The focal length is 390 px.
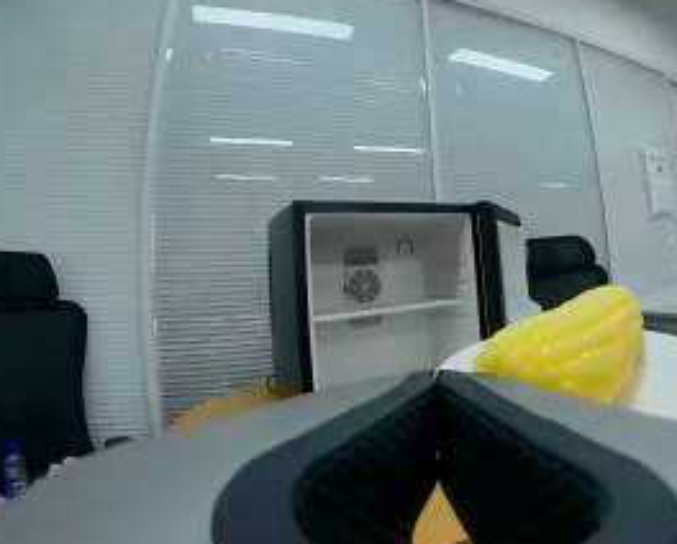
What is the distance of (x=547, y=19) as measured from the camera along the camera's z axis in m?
1.70

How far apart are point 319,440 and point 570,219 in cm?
201.0

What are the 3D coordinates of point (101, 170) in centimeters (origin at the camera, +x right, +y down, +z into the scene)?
(-79.2, -29.7, 120.6)

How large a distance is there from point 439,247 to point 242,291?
0.71 m

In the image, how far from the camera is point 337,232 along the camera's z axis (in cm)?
92.8

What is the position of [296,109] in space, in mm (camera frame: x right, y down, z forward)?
(-173, -588, 1356)

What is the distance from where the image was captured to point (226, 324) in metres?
1.32

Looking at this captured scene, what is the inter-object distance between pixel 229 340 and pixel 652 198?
8.219ft

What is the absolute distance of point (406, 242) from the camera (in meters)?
0.98

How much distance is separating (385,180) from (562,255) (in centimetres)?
83.3

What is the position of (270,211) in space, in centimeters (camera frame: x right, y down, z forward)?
(-23.7, -20.2, 134.5)

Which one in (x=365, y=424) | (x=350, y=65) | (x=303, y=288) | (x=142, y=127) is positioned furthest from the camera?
(x=350, y=65)

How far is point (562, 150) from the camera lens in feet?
5.57

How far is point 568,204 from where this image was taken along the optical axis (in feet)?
5.57

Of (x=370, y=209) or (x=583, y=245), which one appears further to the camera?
(x=583, y=245)

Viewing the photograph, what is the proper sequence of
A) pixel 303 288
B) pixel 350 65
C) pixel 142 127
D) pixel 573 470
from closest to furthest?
pixel 573 470 → pixel 303 288 → pixel 142 127 → pixel 350 65

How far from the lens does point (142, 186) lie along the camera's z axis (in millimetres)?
1243

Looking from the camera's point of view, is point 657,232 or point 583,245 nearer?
point 583,245

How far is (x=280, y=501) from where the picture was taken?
0.07 m

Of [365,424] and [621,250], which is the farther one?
[621,250]

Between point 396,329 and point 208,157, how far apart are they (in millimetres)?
846

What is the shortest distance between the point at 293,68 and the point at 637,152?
2.13 metres

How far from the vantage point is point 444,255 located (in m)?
0.90
